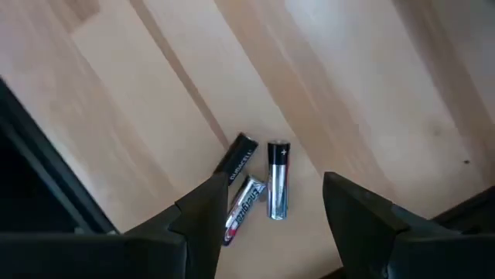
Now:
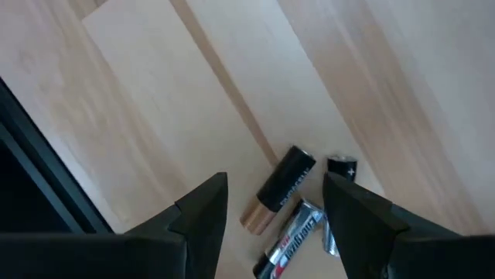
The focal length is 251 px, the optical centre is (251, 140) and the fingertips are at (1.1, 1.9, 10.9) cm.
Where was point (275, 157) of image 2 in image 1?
[227, 141]
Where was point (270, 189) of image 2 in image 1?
[224, 168]
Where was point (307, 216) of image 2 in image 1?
[251, 188]
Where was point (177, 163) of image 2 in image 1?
[152, 151]
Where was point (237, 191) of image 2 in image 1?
[197, 170]
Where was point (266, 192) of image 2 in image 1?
[221, 170]
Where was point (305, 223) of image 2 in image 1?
[249, 193]
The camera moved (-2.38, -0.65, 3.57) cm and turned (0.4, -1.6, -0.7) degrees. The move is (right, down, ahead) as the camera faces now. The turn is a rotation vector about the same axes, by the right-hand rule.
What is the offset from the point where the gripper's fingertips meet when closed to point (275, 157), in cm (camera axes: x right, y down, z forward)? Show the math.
In image 1: (227, 141)
Lens distortion: small
With the camera's turn undone = (227, 141) rotated by (-0.4, 1.6, 0.7) degrees = (234, 142)
Disparity in x = 234 - 275 = -41 px
Pixels from centre = 234 - 251 = -17 px
Depth = (focal length * move right - pixels from centre * move ahead) / disparity = (251 * (-2.38) - (-17) * 3.57) / (-41) = (-597.38 - (-60.69)) / (-41) = -536.69 / (-41) = 13.1 cm
Right of the camera = (x - centre x) * depth / focal length = (275 - 251) * 13.1 / 251 = 1.3 cm
Down from the camera = (y - centre y) * depth / focal length = (157 - 140) * 13.1 / 251 = 0.9 cm
From the fingertips = (right, down, depth) - fingertips = (1.3, 0.9, 13.1) - (1.1, 1.9, 10.9) = (0.2, -1.0, 2.2) cm
If I closed now, would that point be between the fingertips? no
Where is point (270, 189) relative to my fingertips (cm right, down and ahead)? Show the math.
In image 1: (224, 168)
Lens distortion: small
With the camera's turn undone = (224, 168) rotated by (-0.4, 1.6, 0.7) degrees = (231, 169)
Disparity in x = 231 - 270 = -39 px
Pixels from centre = 231 - 251 = -20 px
Depth = (focal length * move right - pixels from centre * move ahead) / disparity = (251 * (-2.38) - (-20) * 3.57) / (-39) = (-597.38 - (-71.4)) / (-39) = -525.98 / (-39) = 13.5 cm
Right of the camera = (x - centre x) * depth / focal length = (270 - 251) * 13.5 / 251 = 1.0 cm
Down from the camera = (y - centre y) * depth / focal length = (189 - 140) * 13.5 / 251 = 2.6 cm
From the fingertips = (right, down, depth) - fingertips = (1.0, 2.6, 13.5) - (1.1, 1.9, 10.9) = (-0.1, 0.7, 2.6) cm
If I closed now, would that point be between the fingertips? no
